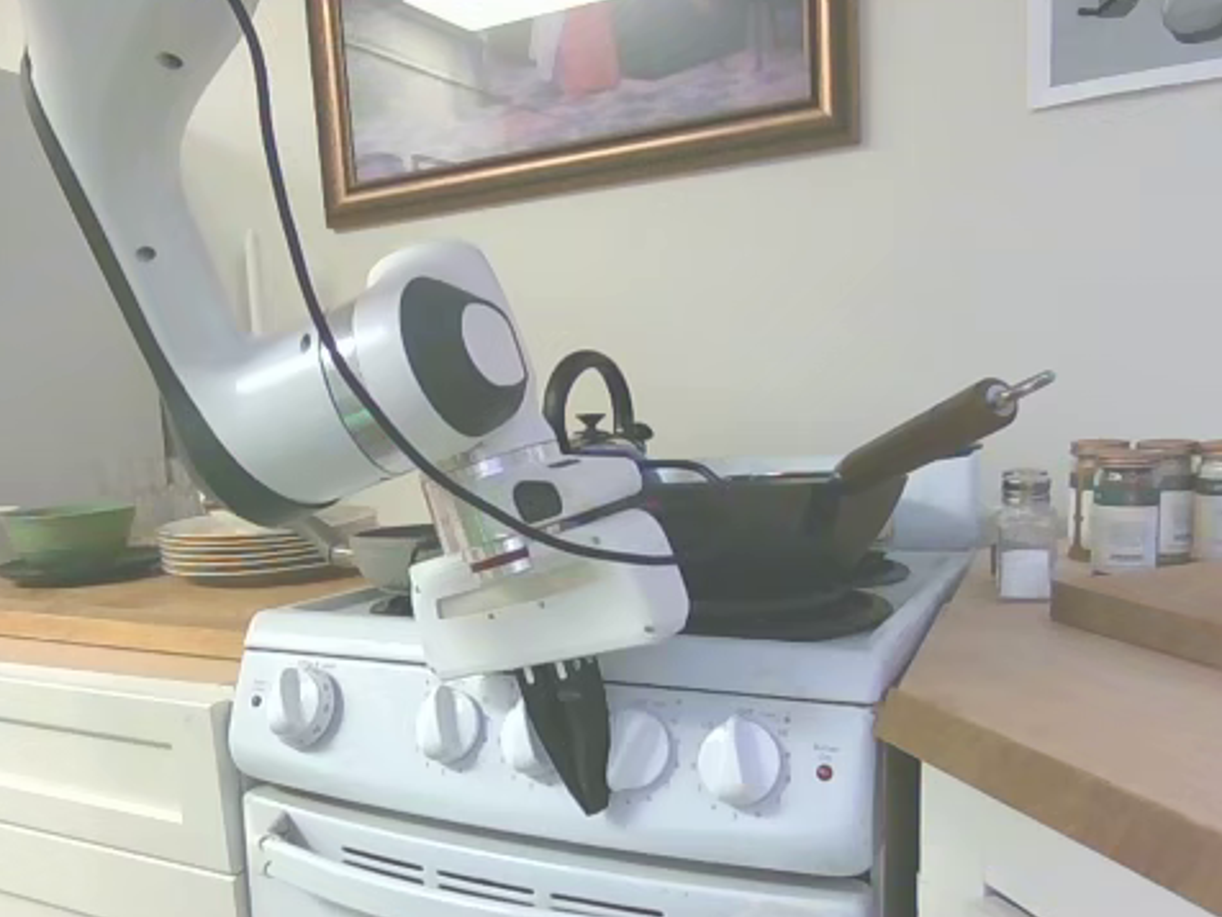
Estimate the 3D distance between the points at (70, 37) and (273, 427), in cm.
18.5
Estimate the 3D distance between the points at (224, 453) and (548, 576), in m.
0.19
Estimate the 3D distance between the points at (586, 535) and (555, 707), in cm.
12.7
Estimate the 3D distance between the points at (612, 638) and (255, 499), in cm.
20.5
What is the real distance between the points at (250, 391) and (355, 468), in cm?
6.4
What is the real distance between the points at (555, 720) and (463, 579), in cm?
10.4
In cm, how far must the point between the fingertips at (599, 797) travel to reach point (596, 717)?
5.2
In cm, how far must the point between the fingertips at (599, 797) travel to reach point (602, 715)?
5.3
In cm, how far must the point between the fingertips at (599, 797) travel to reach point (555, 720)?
5.6
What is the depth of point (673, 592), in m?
0.56
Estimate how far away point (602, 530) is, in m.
0.55
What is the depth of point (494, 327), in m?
0.53
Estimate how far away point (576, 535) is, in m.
0.56
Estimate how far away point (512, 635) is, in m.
0.62
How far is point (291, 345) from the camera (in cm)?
50.9
